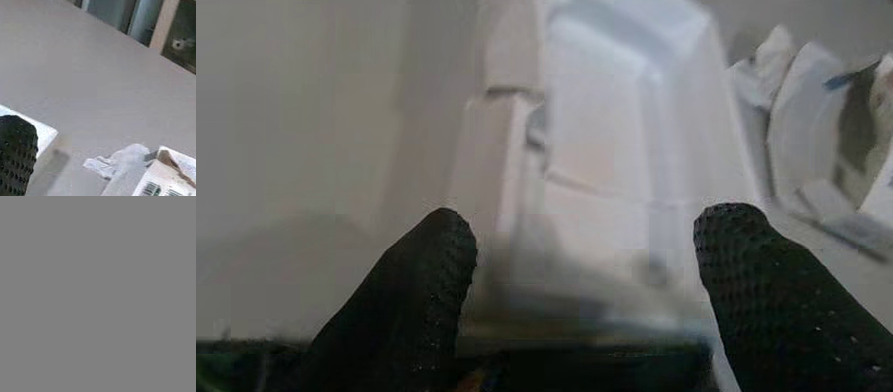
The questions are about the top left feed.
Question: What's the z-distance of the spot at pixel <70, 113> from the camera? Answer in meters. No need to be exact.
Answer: 0.43m.

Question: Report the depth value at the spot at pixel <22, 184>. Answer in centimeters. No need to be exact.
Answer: 9cm.

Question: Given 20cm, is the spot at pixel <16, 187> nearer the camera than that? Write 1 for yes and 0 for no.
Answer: 1

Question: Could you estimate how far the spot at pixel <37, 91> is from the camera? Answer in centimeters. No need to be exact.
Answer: 46cm.

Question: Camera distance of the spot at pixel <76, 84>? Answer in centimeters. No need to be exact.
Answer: 51cm.

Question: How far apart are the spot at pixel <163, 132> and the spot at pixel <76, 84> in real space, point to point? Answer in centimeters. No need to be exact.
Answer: 16cm.

